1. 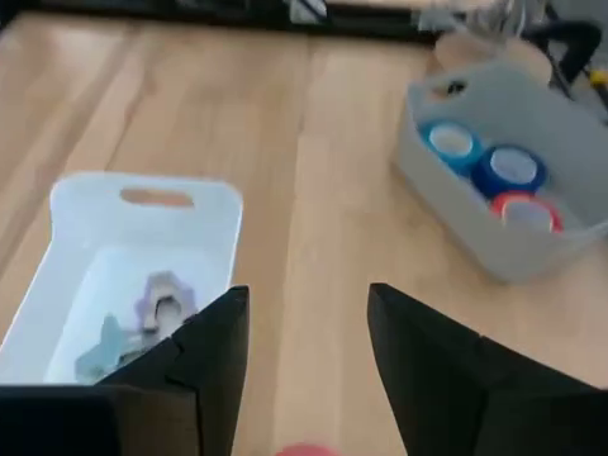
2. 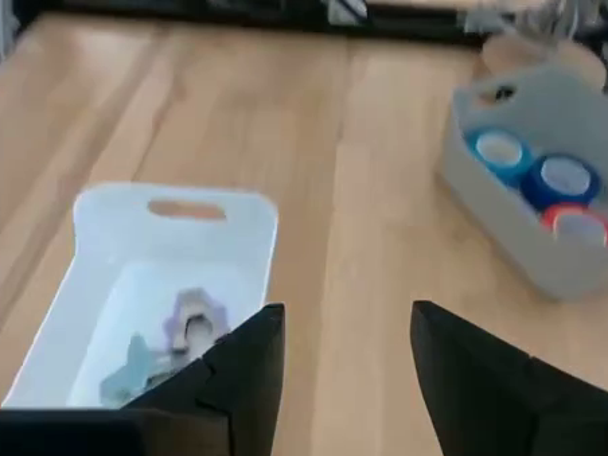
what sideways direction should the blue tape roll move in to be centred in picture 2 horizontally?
Left.
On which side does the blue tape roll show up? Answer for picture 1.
Right.
